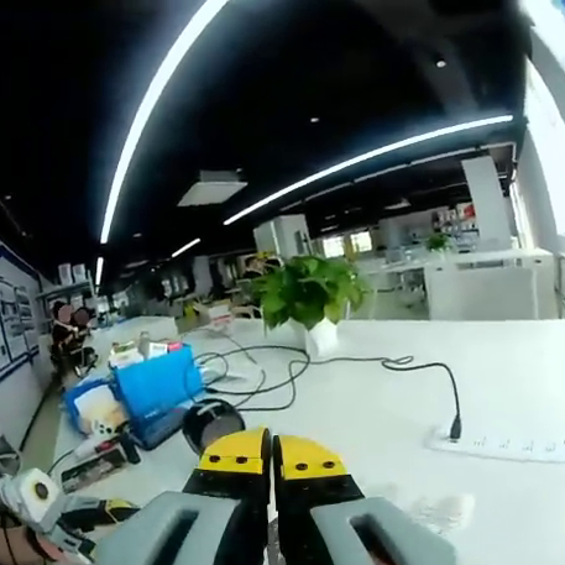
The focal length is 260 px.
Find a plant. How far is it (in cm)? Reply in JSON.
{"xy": [310, 289], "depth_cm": 72.3}
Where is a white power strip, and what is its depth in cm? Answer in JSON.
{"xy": [488, 441], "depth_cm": 25.4}
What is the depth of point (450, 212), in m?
4.400
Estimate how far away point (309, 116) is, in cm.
247.3
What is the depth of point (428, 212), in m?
4.700
